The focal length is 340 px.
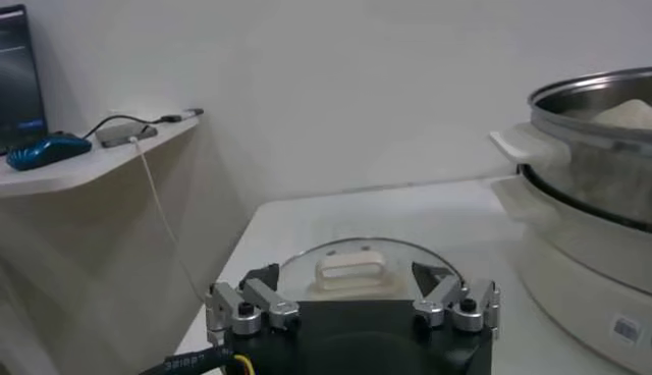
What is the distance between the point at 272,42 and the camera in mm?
630

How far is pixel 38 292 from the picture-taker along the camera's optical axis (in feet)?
3.08

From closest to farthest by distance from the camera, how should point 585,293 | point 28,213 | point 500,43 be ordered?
point 585,293, point 500,43, point 28,213

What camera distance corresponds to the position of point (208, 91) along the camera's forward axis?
67.6 centimetres

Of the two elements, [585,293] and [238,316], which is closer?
[238,316]

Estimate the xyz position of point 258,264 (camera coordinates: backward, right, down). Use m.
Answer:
(-0.534, -0.108, 0.113)

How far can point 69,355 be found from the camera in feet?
3.38

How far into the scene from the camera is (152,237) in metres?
0.83

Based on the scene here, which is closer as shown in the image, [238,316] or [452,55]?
[238,316]

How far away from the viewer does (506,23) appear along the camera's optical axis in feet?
1.91

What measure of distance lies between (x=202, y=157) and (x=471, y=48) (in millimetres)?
578

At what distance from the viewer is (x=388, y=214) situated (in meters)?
0.61

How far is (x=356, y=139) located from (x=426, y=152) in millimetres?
146

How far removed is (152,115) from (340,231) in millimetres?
472

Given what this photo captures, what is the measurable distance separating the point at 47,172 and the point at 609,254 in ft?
1.96

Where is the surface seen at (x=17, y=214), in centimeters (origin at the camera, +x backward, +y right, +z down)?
(-84.0, -77.8, 5.4)

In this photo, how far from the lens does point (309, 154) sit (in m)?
0.71

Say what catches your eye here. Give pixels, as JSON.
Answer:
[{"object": "glass lid", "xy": [351, 268]}]
